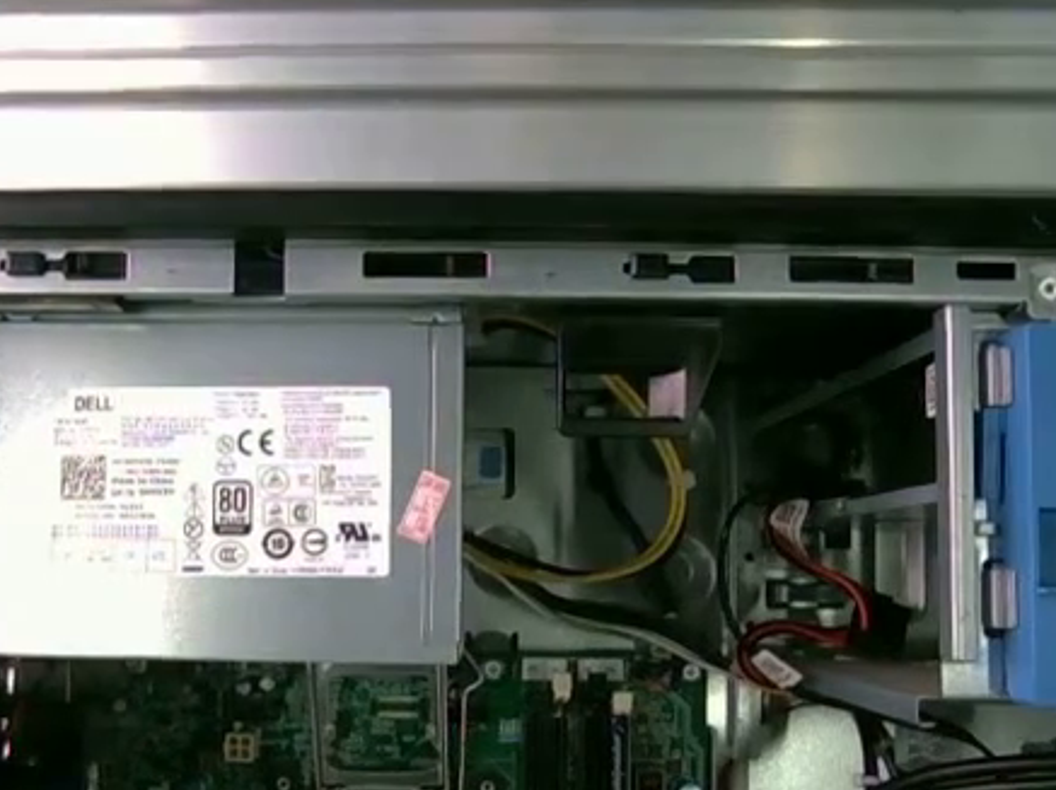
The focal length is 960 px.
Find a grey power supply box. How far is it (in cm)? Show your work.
Pixel: (209, 486)
Endpoints: (164, 656), (170, 315)
Size in pixels = sqrt((170 - 164)**2 + (656 - 315)**2) = 341 px
Physical size ~ 7.7 cm
Distance from the camera = focal length * physical size / size in pixels = 960 * 7.7 / 341 = 21.7 cm
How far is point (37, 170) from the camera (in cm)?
20.2
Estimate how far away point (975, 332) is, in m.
0.21
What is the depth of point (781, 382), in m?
0.35
